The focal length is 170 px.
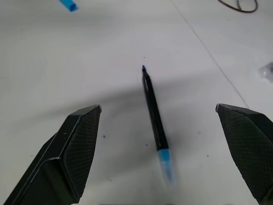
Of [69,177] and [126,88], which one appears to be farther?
[126,88]

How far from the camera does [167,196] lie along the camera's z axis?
0.157m

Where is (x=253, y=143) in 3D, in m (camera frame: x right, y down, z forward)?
(0.050, 0.017, 0.070)

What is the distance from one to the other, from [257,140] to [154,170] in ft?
0.379

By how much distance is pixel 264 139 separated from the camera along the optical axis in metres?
0.064

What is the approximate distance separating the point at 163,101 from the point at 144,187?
0.104 metres

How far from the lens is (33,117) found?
15.6 cm

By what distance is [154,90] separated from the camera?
21.9 centimetres

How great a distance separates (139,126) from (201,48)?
8.14 inches

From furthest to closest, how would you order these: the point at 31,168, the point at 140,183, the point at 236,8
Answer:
the point at 236,8
the point at 140,183
the point at 31,168

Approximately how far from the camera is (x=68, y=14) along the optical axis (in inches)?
9.44

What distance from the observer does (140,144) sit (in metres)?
0.175

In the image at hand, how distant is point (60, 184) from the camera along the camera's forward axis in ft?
0.201

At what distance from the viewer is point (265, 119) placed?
7.1 cm

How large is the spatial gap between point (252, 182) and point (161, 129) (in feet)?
0.390

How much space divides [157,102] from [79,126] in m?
0.150

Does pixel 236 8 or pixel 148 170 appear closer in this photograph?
pixel 148 170

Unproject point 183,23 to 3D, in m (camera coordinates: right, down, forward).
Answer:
(0.095, -0.152, 0.325)

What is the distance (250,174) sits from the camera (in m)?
0.073

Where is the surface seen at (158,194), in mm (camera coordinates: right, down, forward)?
(22, 85, 156)

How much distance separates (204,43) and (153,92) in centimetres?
17.6

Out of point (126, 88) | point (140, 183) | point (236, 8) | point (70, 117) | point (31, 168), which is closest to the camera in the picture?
point (31, 168)

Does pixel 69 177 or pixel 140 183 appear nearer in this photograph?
pixel 69 177
